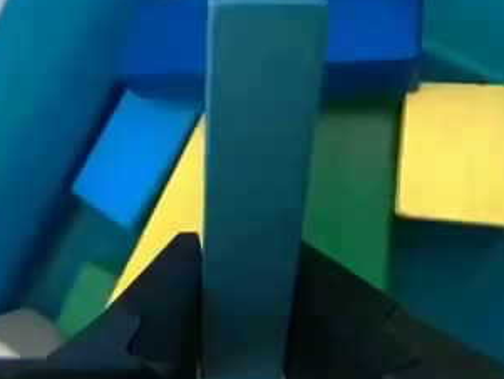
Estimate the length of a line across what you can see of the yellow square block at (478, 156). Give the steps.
Real span ≈ 2.9 cm
Edges: (475, 224), (482, 84)
Span in pixels = sqrt((482 - 475)^2 + (224 - 84)^2) = 140 px
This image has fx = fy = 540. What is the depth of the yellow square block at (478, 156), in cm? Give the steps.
Depth = focal length * real span / span in pixels = 540 * 2.9 / 140 = 11.2 cm
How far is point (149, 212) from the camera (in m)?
0.155
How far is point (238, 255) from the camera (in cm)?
7.4
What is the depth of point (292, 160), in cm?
6.7
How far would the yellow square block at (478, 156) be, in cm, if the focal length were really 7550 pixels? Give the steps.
Depth = focal length * real span / span in pixels = 7550 * 2.9 / 140 = 156.4 cm
